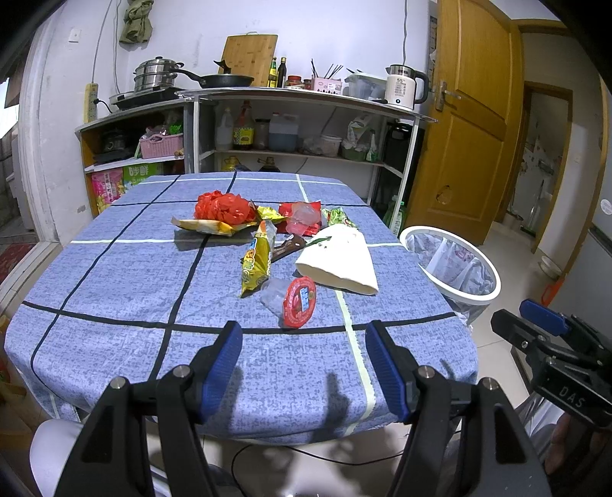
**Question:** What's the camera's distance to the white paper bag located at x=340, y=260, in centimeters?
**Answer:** 25.9 cm

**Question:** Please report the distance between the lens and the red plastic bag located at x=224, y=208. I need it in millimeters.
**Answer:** 289 mm

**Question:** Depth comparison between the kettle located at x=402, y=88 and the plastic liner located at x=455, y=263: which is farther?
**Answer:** the kettle

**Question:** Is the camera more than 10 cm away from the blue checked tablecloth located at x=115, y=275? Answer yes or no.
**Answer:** yes

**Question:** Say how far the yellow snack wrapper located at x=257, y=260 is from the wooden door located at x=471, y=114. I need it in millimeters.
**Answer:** 1442 mm

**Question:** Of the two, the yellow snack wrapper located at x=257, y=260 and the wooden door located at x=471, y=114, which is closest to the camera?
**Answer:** the yellow snack wrapper

